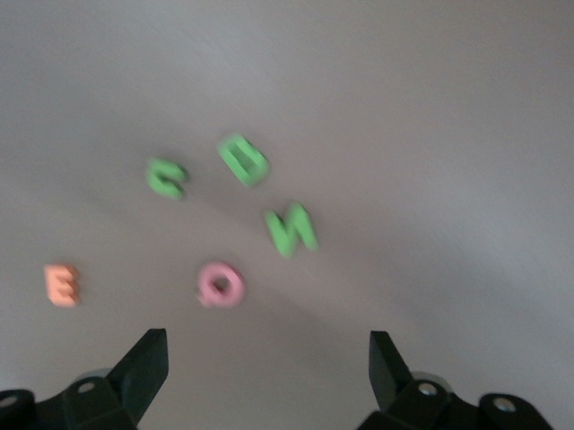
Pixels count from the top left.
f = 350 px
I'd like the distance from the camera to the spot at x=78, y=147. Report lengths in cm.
26.2
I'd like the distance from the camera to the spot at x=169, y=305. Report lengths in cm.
28.7
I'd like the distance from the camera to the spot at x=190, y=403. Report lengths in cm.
30.8
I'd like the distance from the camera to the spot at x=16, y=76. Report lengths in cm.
25.3
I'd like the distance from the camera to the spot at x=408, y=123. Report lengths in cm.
24.4
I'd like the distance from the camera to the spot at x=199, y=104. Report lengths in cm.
25.0
